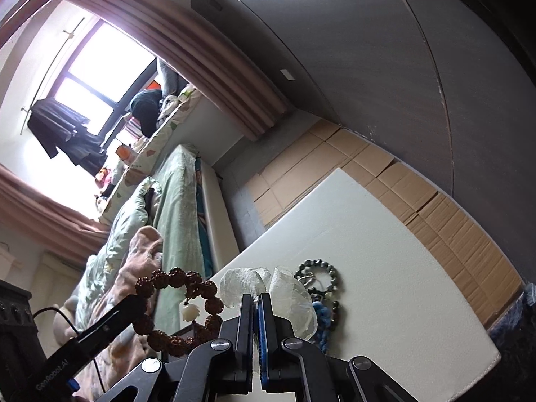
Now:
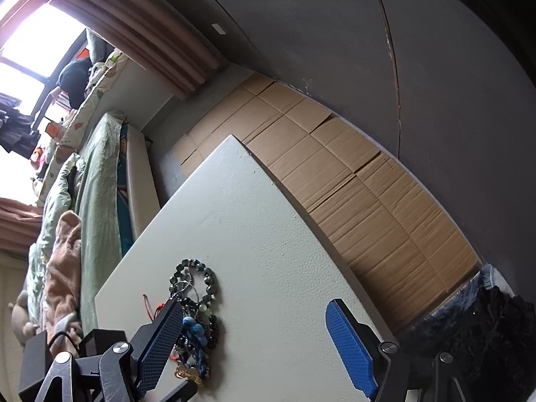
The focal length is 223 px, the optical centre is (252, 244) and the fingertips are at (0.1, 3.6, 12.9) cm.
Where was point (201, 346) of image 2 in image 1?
[325, 327]
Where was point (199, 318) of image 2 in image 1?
[322, 305]
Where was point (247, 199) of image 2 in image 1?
[360, 217]
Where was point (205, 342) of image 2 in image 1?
[329, 323]
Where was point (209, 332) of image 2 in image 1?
[331, 315]
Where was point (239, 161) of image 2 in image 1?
[349, 188]
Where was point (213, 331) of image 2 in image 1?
[335, 314]
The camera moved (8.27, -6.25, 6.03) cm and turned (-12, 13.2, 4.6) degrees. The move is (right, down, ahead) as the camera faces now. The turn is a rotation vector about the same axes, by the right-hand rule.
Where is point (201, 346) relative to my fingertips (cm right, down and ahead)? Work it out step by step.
In image 1: (325, 327)
Lens distortion: large, but it has little effect on this depth
Corrected for the turn = (325, 327) rotated by (12, -13.2, -4.6) degrees = (273, 271)
Shift in y = 271 - 346 = -75 px
Pixels from centre = 271 - 244 = 27 px
Depth = (focal length * move down - pixels from centre * move ahead) / shift = (223 * (-6.25) - 27 * 6.03) / (-75) = (-1393.75 - 162.81) / (-75) = -1556.56 / (-75) = 20.8 cm
Right of the camera: about -5.3 cm
Down from the camera: about 10.6 cm
From the fingertips = (right, down, depth) - fingertips = (-5.3, 10.6, 20.8) - (0.1, 3.6, 12.9) = (-5.4, 7.0, 7.9) cm
Would closing now pinch that exact spot? no
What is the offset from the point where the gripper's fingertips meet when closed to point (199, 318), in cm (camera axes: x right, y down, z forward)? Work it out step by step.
In image 1: (322, 305)
Lens distortion: too large to triangulate
Depth: about 22.0 cm
Right of the camera: about -5.6 cm
Down from the camera: about 7.8 cm
From the fingertips = (right, down, depth) - fingertips = (-5.6, 7.8, 22.0) - (0.1, 3.6, 12.9) = (-5.7, 4.2, 9.1) cm
Would closing now pinch that exact spot? no
